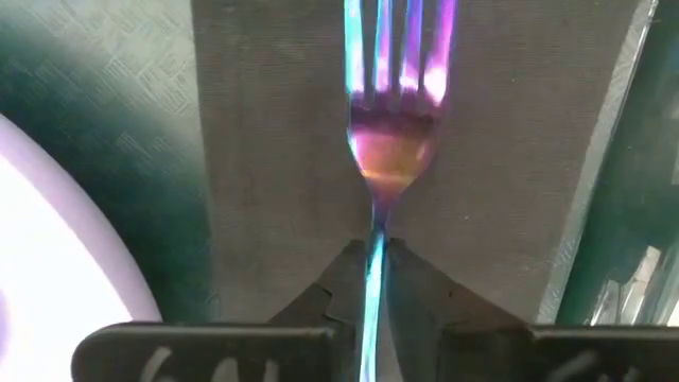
lens-to-pixel (619,362) distance: 3.6 cm
viewer distance to the flat black rectangle located at (275,159): 11.9 cm
pixel (546,30) z-depth: 10.2 cm
depth margin pixel (268,203) over pixel (448,360): 6.7 cm
closest between pixel (2,309) and pixel (520,70): pixel (520,70)
d(the flat black rectangle located at (275,159), pixel (2,309)): 13.0 cm
pixel (626,179) range from camera: 11.1 cm
spatial distance pixel (626,179) to pixel (619,362): 10.1 cm
